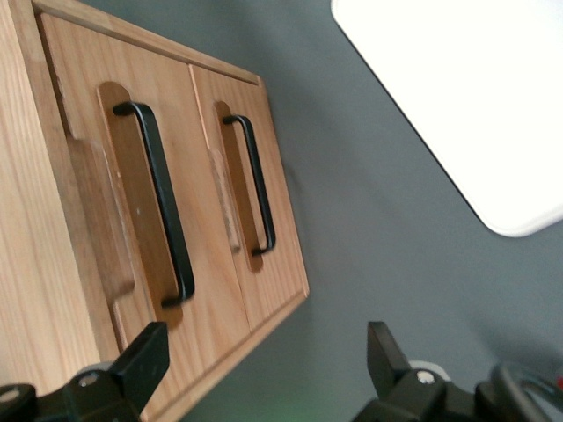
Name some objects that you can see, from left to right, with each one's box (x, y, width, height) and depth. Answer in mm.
- wooden cabinet: [0, 0, 308, 421]; 222 mm
- white rectangular panel: [332, 0, 231, 236]; 384 mm

